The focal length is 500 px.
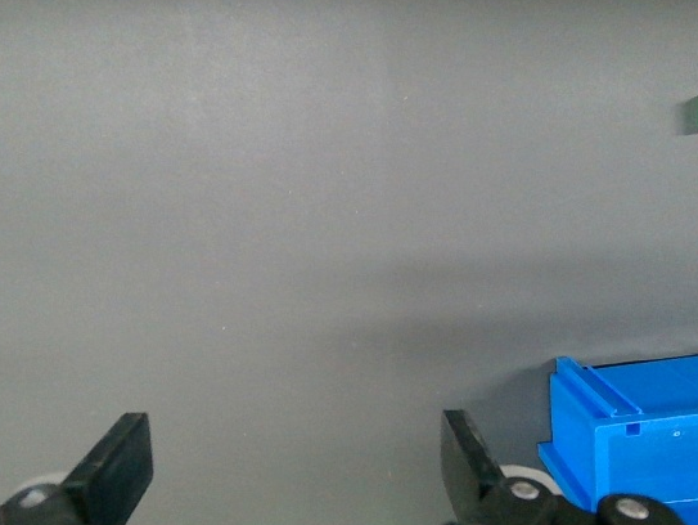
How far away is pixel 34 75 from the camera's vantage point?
1.728ft

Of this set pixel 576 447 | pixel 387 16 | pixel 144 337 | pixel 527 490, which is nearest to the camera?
pixel 527 490

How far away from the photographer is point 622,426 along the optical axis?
47.8cm

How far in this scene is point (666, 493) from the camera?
2.175 ft

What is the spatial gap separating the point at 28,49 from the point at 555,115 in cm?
58.1

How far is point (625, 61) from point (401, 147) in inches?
10.08

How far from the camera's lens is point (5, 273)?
0.577 m

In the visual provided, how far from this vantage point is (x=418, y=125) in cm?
55.2

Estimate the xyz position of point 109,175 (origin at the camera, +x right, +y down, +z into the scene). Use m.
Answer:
(-0.273, -0.099, 0.554)

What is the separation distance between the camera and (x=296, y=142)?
1.813 ft

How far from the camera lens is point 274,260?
1.914ft

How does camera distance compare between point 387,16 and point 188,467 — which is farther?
point 188,467

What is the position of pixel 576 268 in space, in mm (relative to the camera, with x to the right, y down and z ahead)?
(267, 7, 595)

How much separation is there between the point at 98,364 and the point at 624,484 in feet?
2.263

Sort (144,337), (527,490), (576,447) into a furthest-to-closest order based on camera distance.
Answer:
(144,337), (576,447), (527,490)

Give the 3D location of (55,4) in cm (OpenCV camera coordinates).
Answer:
(-31.3, -27.5, 51.1)

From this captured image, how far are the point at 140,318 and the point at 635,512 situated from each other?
0.586m

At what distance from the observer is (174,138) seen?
0.547m

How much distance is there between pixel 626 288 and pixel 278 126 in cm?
45.0

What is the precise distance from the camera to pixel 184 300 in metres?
0.592

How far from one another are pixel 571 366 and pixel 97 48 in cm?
64.9

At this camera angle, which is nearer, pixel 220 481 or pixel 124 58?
pixel 124 58

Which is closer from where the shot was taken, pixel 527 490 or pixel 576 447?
pixel 527 490
